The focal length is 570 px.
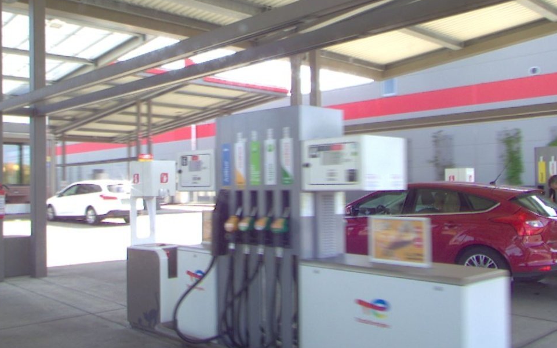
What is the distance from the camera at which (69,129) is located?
36419mm

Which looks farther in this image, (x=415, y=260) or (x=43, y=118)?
(x=43, y=118)

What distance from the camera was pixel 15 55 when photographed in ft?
55.4

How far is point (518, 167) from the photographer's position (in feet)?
97.9

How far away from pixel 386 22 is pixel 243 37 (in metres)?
1.06

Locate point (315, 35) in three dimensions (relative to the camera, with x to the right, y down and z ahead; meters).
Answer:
(0.29, -1.10, 4.81)

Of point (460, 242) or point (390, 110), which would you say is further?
point (390, 110)

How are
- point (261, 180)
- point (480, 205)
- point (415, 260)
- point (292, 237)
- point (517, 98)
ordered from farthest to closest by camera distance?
point (517, 98) > point (480, 205) > point (261, 180) > point (292, 237) > point (415, 260)

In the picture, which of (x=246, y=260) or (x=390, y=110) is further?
(x=390, y=110)

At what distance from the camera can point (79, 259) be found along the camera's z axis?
1060 centimetres

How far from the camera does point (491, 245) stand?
25.9 feet

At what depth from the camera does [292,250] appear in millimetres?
4263

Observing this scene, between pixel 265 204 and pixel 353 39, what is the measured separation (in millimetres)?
1451

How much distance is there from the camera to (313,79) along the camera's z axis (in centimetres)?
1373

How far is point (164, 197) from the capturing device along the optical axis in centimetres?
576

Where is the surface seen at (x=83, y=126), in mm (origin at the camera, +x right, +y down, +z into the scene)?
(-12400, -2935, 34898)

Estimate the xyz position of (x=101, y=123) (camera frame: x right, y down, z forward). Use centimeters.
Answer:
(-1145, -321, 3564)

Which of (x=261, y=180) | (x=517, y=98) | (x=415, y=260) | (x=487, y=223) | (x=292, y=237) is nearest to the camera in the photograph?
(x=415, y=260)

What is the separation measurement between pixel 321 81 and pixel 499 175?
64.1 ft

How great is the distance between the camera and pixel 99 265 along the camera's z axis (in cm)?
987

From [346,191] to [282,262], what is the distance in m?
1.02

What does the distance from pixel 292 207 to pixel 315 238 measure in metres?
0.27

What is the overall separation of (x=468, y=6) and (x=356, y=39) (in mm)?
896
